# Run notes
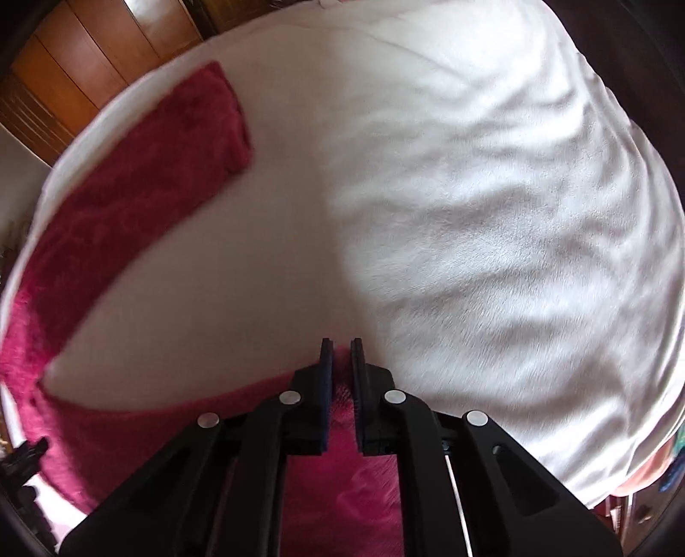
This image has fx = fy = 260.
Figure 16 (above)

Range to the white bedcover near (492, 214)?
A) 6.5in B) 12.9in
A
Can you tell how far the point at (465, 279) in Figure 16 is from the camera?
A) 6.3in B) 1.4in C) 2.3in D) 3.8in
A
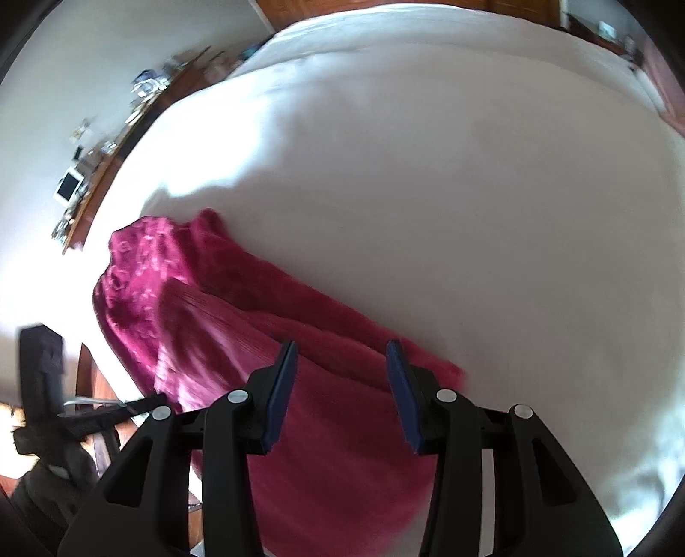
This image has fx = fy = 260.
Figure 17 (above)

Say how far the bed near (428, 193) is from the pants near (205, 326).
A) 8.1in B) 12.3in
A
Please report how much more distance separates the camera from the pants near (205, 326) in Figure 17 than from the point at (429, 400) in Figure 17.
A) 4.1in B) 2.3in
A
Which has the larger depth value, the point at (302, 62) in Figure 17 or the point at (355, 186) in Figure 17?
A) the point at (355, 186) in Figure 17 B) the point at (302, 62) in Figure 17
B
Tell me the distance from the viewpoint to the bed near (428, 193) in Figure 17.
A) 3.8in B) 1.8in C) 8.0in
C
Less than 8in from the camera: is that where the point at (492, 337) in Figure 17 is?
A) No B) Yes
B
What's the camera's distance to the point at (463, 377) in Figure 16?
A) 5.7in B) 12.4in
A
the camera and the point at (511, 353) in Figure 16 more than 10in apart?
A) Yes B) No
B
